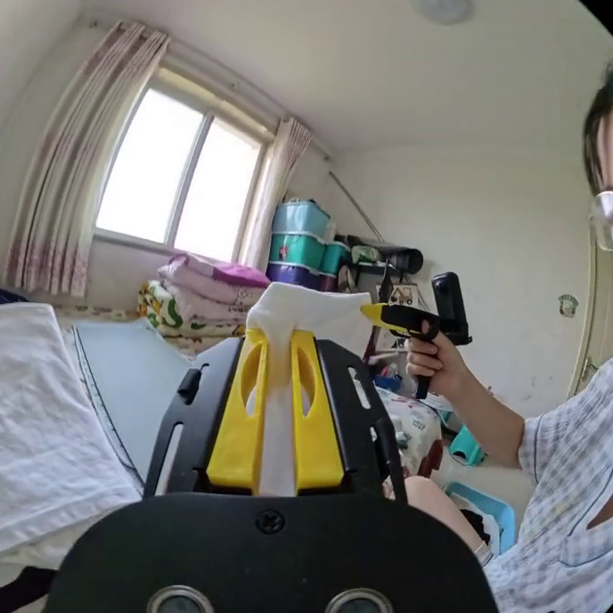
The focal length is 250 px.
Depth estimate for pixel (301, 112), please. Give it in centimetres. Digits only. 257
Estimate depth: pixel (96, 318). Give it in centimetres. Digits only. 146
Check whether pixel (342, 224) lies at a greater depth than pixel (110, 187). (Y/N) Y
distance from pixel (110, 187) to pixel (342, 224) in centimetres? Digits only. 279
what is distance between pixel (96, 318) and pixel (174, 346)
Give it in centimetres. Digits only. 78
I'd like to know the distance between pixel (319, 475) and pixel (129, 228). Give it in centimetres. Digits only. 247
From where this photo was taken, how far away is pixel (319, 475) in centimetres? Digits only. 6
